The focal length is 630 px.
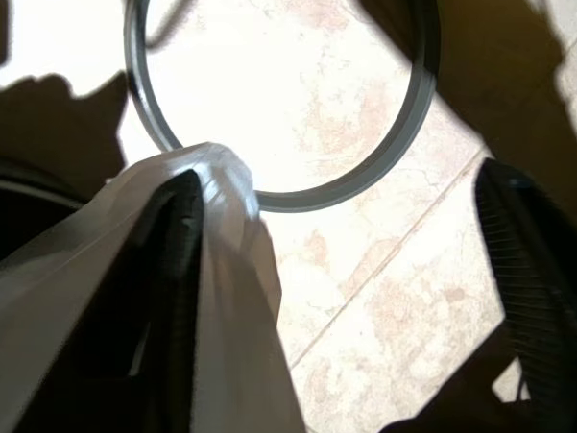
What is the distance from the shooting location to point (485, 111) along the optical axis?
59.4cm

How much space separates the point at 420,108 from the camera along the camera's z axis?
1.859ft

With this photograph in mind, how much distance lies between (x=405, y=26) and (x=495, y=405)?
38.4 centimetres

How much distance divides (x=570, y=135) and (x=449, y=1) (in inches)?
7.53

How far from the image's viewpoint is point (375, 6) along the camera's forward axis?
0.537 m

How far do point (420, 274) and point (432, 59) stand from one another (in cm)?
19.7

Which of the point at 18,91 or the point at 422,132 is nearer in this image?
the point at 18,91

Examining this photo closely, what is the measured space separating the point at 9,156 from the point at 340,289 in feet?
0.971

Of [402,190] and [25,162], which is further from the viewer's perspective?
[402,190]

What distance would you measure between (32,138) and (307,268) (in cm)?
24.9

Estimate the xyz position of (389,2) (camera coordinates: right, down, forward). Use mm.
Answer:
(87, -185, 541)

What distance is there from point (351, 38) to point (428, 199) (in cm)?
16.4

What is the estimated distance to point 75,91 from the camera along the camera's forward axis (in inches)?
18.07

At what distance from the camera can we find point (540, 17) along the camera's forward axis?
59.9 cm

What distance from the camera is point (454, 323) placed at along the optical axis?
608 mm

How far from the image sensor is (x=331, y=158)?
54.6cm

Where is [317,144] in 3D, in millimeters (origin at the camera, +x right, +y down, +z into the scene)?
(24, -62, 538)

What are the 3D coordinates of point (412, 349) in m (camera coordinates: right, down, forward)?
(0.117, 0.126, 0.598)

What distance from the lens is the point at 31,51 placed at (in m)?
0.443

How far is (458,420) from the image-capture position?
62.4 centimetres
